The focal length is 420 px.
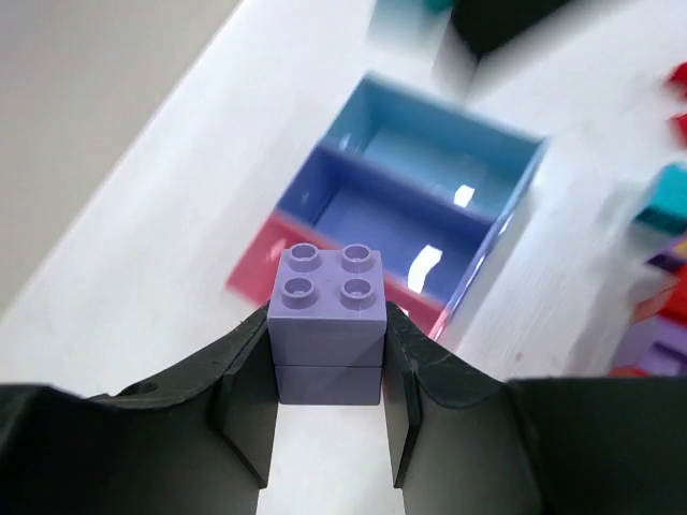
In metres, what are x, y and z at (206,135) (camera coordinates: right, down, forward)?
(-0.161, -0.147, 0.482)

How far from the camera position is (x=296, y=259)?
0.123 m

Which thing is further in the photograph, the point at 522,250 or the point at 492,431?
the point at 522,250

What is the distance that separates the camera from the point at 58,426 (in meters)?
0.040

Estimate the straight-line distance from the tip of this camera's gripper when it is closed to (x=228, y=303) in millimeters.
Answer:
289

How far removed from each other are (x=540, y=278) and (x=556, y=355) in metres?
0.065

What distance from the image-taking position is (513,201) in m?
0.303

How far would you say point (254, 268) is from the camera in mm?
364

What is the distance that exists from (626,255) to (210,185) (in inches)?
15.98

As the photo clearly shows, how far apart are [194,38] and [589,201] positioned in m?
0.480

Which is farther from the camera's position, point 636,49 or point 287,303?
point 636,49

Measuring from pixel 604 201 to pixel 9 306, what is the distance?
633 millimetres

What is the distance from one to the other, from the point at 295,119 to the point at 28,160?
0.914 feet

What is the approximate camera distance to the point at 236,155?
1.522 feet

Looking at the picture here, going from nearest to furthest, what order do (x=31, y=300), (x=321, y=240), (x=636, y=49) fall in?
(x=321, y=240) < (x=636, y=49) < (x=31, y=300)

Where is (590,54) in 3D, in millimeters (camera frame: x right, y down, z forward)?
(237, -203, 403)

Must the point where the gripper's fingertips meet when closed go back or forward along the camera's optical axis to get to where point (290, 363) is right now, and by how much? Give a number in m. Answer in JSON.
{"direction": "back", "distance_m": 0.031}

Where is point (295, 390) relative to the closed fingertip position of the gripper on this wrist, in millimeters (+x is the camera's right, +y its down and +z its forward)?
(-9, 21, -25)

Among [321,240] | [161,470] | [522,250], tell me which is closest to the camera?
[161,470]

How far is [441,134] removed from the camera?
0.384m

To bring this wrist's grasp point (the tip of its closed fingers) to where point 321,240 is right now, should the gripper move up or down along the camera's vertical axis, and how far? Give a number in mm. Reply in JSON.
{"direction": "up", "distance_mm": 34}

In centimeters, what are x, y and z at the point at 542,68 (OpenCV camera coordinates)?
(19.3, -19.3, 41.0)

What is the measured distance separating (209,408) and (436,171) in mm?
365

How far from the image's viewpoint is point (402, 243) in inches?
15.30

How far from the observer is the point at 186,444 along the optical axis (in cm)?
6.2

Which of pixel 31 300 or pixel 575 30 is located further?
pixel 31 300

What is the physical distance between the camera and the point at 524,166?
355 mm
